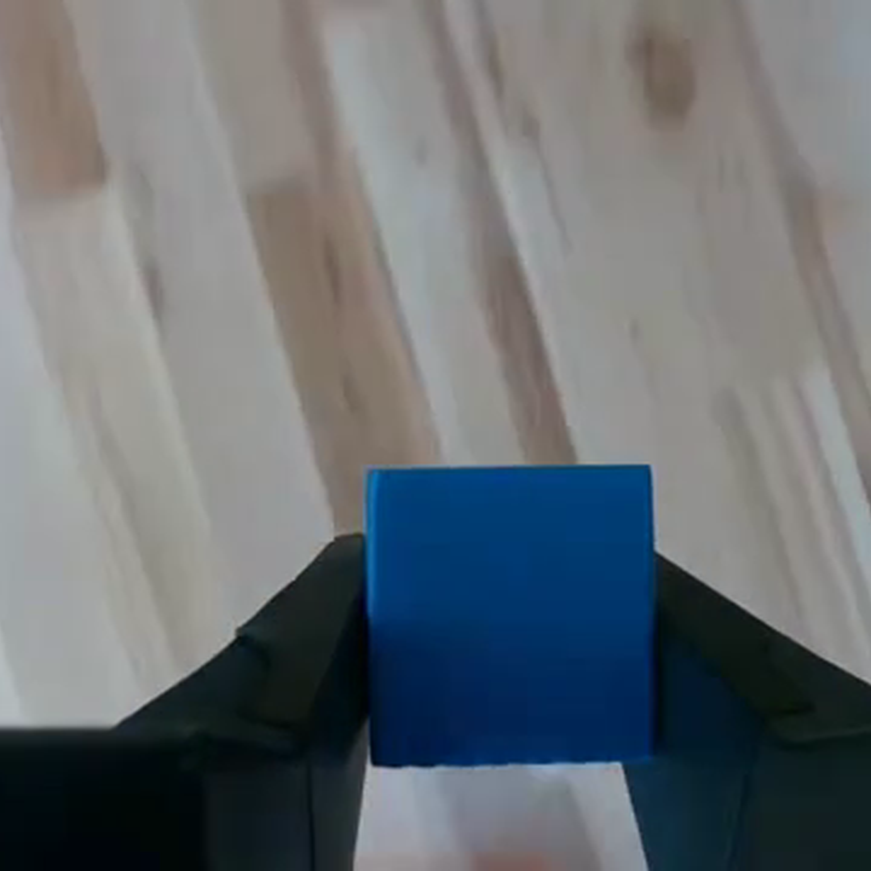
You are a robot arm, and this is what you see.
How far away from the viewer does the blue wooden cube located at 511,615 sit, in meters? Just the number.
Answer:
0.081
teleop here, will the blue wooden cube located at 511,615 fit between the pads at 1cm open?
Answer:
no
